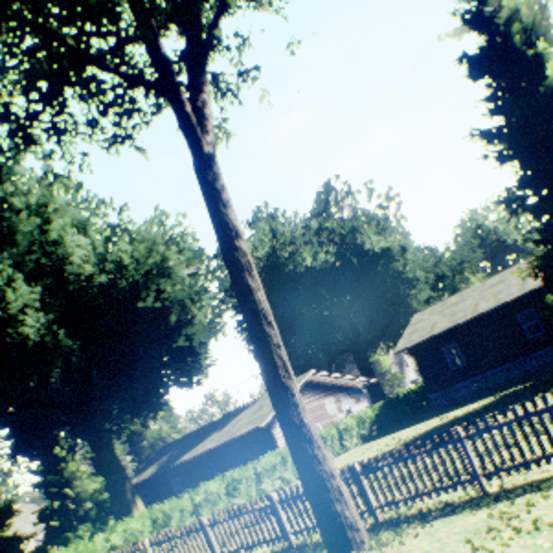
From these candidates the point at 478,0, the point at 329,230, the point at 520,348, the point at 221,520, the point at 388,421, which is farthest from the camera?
the point at 329,230

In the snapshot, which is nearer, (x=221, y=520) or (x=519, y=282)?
(x=221, y=520)

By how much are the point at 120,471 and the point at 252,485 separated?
15.6 m

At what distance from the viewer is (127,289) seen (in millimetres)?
32518

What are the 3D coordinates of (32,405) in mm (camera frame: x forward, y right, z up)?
(36573, -15153, -8207)

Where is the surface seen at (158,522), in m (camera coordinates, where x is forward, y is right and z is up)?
(22.21, -4.65, -9.79)

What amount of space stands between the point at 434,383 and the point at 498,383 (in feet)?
15.3

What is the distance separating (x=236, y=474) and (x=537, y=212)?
1925 centimetres

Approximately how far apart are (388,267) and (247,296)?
4278 centimetres

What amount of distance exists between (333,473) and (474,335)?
89.3ft

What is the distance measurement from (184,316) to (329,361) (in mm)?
27564

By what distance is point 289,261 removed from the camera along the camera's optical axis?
5024cm

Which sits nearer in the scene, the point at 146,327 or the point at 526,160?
the point at 526,160

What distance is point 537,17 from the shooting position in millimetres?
30204

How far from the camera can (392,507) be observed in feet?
38.9

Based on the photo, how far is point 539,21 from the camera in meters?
30.4

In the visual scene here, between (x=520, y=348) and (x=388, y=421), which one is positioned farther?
(x=388, y=421)

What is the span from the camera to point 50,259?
3506 cm

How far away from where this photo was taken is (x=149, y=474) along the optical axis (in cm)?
4487

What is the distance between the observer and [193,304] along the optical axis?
111 ft

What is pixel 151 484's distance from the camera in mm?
46756

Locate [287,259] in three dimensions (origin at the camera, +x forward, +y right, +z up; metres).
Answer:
(51.71, 1.06, 1.06)

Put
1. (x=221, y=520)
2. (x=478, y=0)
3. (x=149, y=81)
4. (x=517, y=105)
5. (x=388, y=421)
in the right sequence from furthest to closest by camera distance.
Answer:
(x=388, y=421) > (x=478, y=0) > (x=517, y=105) > (x=221, y=520) > (x=149, y=81)
